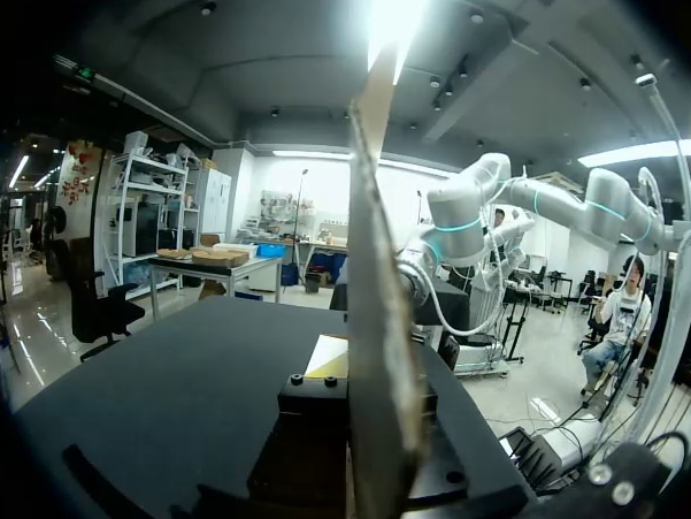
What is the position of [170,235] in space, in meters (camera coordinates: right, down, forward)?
(-2.422, -0.359, 2.700)

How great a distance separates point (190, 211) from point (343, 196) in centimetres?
293.4

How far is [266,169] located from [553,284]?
6.933 meters

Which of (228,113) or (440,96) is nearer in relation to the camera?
(440,96)

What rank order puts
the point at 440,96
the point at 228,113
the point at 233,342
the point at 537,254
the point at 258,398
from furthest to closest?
the point at 537,254, the point at 228,113, the point at 440,96, the point at 233,342, the point at 258,398

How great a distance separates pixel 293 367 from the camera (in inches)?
16.02

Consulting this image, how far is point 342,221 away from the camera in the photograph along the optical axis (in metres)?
4.830

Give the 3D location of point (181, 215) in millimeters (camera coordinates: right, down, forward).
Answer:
(-2354, -645, 2841)

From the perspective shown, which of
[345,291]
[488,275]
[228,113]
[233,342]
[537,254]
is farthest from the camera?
[537,254]

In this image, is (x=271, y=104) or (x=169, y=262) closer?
(x=169, y=262)

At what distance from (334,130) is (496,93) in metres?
2.982

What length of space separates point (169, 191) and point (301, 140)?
2.637 m

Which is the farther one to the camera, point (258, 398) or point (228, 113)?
point (228, 113)

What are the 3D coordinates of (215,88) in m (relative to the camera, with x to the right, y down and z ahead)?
(-2.115, -2.768, 2.733)

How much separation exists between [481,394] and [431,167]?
4.378 metres

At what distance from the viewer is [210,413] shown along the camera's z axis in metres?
0.242

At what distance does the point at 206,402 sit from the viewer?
0.263m

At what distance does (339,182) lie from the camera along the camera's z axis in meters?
4.791

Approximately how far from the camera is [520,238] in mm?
1332

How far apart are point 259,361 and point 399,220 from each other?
4.713m

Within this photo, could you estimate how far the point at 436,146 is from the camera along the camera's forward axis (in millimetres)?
4193

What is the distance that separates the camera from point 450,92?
2451mm

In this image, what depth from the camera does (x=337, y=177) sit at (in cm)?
478.5
